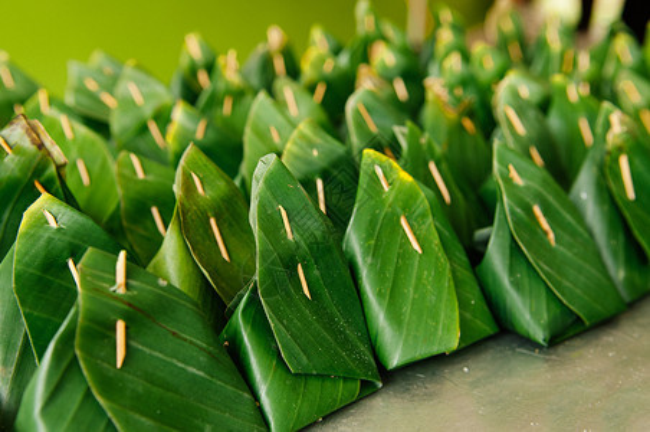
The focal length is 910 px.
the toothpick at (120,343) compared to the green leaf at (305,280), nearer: The toothpick.
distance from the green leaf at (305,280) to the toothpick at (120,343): 87mm.
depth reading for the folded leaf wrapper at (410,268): 403mm.
